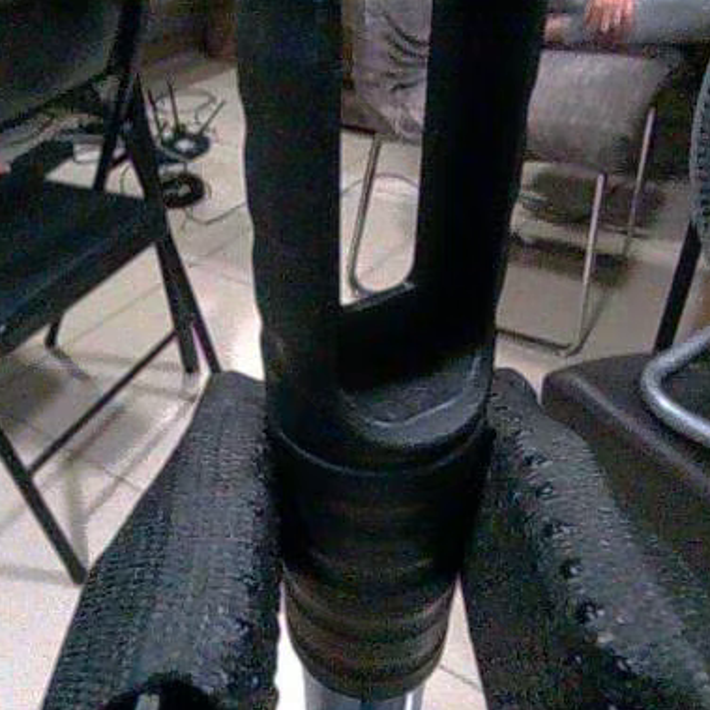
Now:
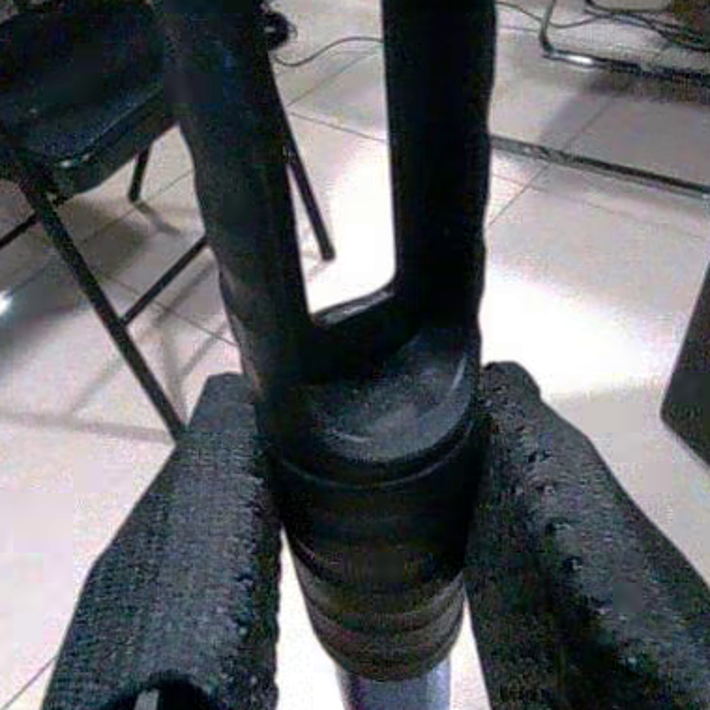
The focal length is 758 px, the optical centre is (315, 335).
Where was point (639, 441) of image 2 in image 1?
hidden
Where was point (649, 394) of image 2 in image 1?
hidden
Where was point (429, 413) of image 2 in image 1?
moved
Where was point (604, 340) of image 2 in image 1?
hidden
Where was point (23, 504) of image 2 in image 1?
out of view
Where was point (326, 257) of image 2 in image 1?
hidden
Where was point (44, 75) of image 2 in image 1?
out of view
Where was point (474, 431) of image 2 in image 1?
on the gripper
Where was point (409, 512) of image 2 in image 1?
on the gripper
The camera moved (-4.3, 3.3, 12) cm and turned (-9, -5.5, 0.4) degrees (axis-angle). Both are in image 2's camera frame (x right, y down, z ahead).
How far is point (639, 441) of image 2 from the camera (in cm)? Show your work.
Match in image 1: hidden, so can't triangulate
Depth by eye ≈ 83.7 cm
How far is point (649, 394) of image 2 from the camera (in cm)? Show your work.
Match in image 1: hidden, so can't triangulate
Depth by eye ≈ 87.8 cm
